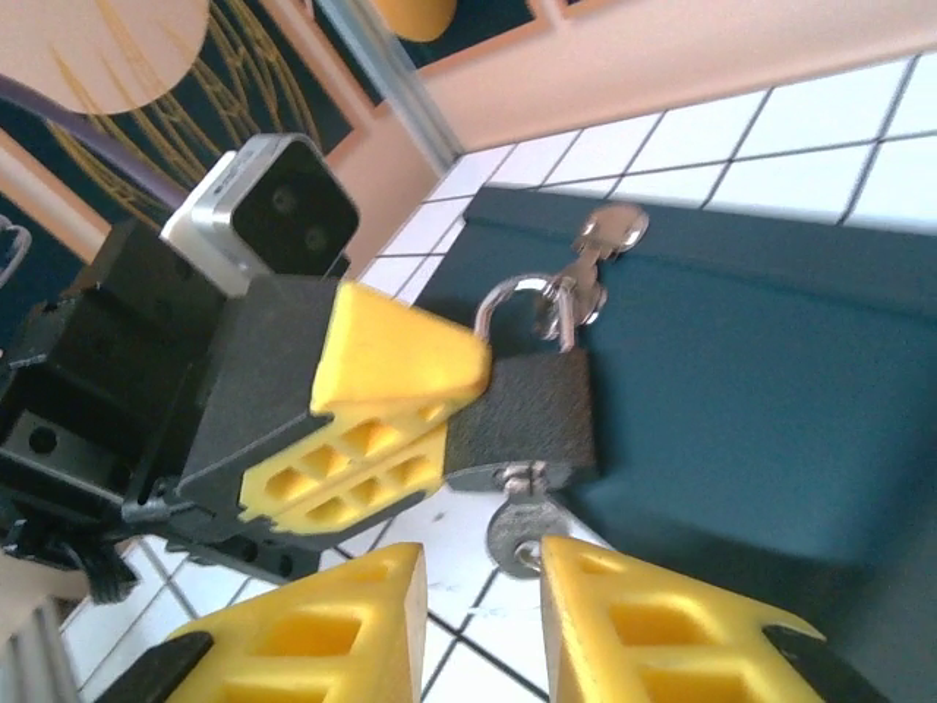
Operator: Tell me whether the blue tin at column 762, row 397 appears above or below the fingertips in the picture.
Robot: Above
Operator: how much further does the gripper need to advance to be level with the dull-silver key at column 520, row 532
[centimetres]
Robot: 1.9
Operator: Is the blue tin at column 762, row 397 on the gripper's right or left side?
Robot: right
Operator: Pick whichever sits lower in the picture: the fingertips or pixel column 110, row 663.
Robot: Pixel column 110, row 663
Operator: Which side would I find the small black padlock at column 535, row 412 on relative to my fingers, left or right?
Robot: right
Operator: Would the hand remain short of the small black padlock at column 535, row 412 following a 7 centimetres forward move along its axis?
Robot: No
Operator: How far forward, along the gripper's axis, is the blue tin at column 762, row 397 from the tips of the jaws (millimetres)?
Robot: 27
